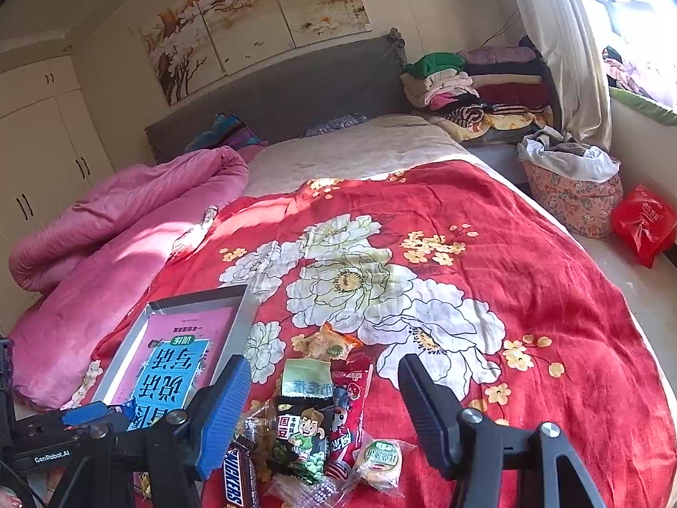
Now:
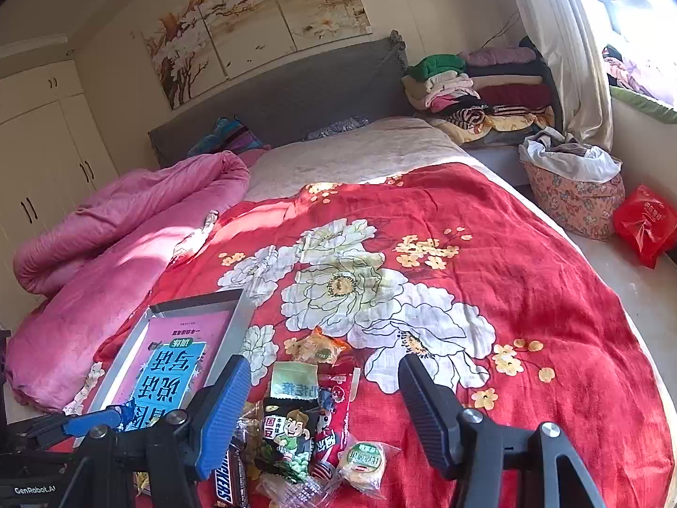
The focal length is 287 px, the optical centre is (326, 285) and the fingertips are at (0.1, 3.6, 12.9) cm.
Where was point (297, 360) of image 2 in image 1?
[308, 357]
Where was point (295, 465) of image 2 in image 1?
[311, 465]
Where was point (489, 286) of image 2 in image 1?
[497, 282]
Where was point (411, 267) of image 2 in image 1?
[419, 263]
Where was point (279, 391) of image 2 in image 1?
[290, 389]
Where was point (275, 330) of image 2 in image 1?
[281, 326]
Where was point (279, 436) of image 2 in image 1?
[294, 435]
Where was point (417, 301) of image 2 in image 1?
[427, 296]
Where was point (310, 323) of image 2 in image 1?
[317, 319]
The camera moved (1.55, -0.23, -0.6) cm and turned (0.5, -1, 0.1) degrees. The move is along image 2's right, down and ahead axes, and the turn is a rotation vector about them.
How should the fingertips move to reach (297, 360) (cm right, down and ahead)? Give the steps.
In image 1: (308, 357)
Lens distortion: small
With the camera's turn undone = (308, 357) rotated by (-0.5, 1, -0.1) degrees = (313, 360)
Disparity in x = 313 − 297 = 16 px
Pixels from centre = 313 − 326 = -13 px
Depth = (focal length × move right − pixels from centre × move ahead) ÷ disparity = (287 × 1.55 − (-13) × (-0.6)) ÷ 16 = (444.85 − 7.8) ÷ 16 = 437.05 ÷ 16 = 27.3 cm
Right of the camera ≈ -2.9 cm
Down from the camera ≈ 7.4 cm
From the fingertips = (right, down, depth) − fingertips = (-2.9, 7.4, 27.3) − (0.1, 3.6, 12.9) = (-3.0, 3.8, 14.4) cm
Would closing now pinch that exact spot? no
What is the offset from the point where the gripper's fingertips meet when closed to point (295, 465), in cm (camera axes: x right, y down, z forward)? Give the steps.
In image 1: (311, 465)
Lens distortion: too large to triangulate
Estimated depth ≈ 18.2 cm
Right of the camera ≈ -2.3 cm
Down from the camera ≈ 13.4 cm
From the fingertips = (right, down, depth) − fingertips = (-2.3, 13.4, 18.2) − (0.1, 3.6, 12.9) = (-2.4, 9.8, 5.3) cm
Would closing now pinch that exact spot? no
